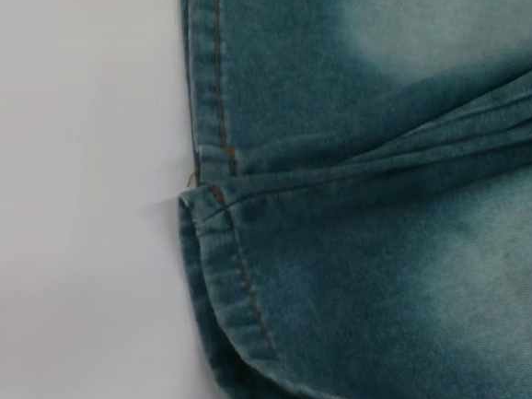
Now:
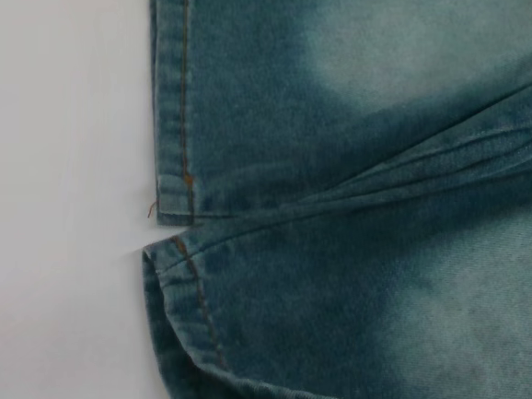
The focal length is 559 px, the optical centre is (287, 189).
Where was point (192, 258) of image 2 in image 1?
[230, 209]
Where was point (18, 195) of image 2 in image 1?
[61, 138]
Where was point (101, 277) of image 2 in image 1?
[139, 220]
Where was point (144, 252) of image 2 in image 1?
[181, 199]
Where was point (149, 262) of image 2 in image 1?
[186, 208]
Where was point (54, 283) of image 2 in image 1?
[93, 222]
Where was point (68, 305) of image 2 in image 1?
[106, 244]
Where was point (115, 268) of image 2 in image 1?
[153, 212]
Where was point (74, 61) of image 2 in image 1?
[119, 13]
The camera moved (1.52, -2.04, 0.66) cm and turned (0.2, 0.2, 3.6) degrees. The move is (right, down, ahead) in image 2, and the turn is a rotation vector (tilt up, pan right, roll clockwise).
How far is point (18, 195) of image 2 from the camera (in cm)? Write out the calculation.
In image 1: (61, 138)
Lens distortion: small
Corrected for the turn = (61, 138) rotated by (-0.2, -0.2, -3.6) degrees = (56, 154)
Shift in y = 154 - 195 = -41 px
Pixels from centre = 154 - 189 = -35 px
Depth = (focal length * move down - pixels from centre * move ahead) / shift = (559 * (-2.04) - (-35) * 0.66) / (-41) = (-1140.36 - (-23.1)) / (-41) = -1117.26 / (-41) = 27.3 cm
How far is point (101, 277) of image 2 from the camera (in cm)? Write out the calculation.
In image 1: (139, 220)
Lens distortion: small
Corrected for the turn = (139, 220) rotated by (-0.2, -0.2, -3.6) degrees = (139, 231)
Shift in y = 231 - 277 = -46 px
Pixels from centre = 231 - 189 = 42 px
Depth = (focal length * move down - pixels from centre * move ahead) / shift = (559 * (-2.04) - 42 * 0.66) / (-46) = (-1140.36 - 27.72) / (-46) = -1168.08 / (-46) = 25.4 cm
